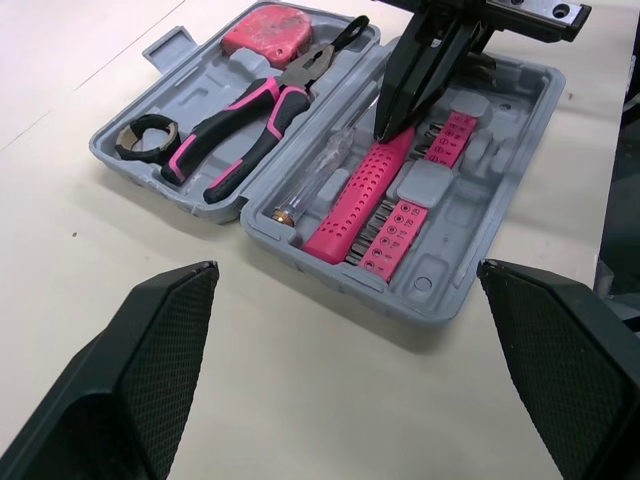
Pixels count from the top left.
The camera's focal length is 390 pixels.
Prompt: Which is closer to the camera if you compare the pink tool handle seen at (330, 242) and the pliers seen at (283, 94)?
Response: the pink tool handle

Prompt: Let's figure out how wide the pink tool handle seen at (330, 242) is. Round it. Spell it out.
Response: two centimetres

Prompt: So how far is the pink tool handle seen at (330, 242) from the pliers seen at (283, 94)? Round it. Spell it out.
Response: twelve centimetres

